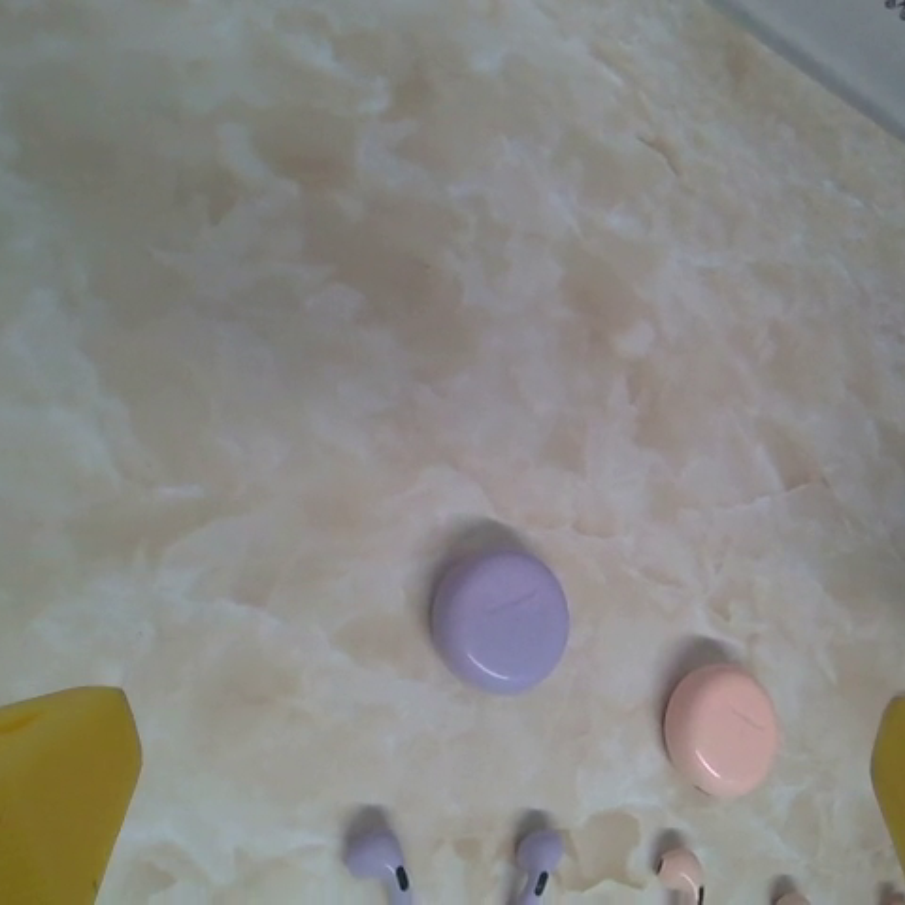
Q: Is the round purple case at (502, 621) small enough across to fit a 0.025 m opening? Yes or no?
A: No.
Q: In three-dimensional space, how far apart are the salmon-pink charging case at (721, 721) and the round purple case at (502, 621) in metres?
A: Measured point to point, the salmon-pink charging case at (721, 721) and the round purple case at (502, 621) are 0.101 m apart.
